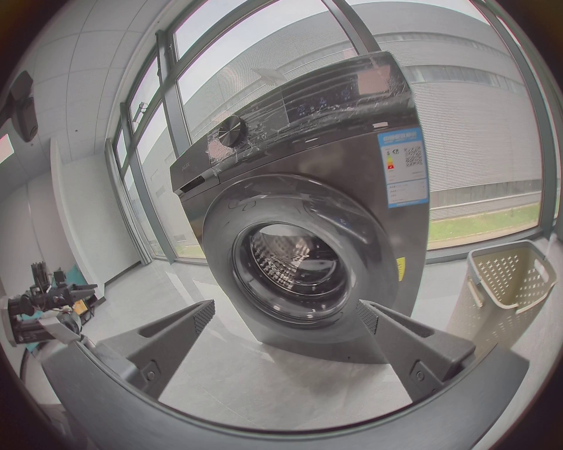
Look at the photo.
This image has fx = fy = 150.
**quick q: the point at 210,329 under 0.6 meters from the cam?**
nope

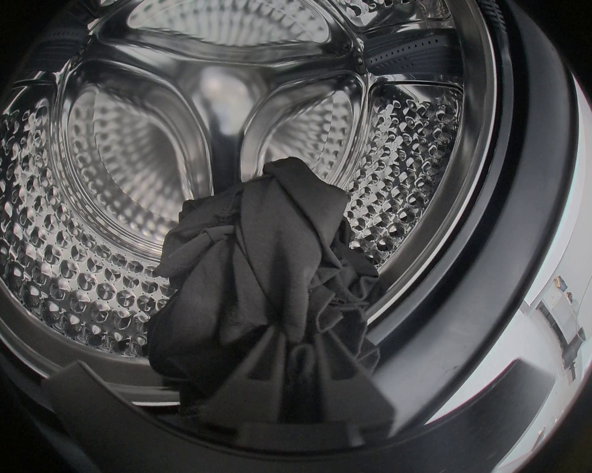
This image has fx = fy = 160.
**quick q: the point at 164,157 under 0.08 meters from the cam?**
nope

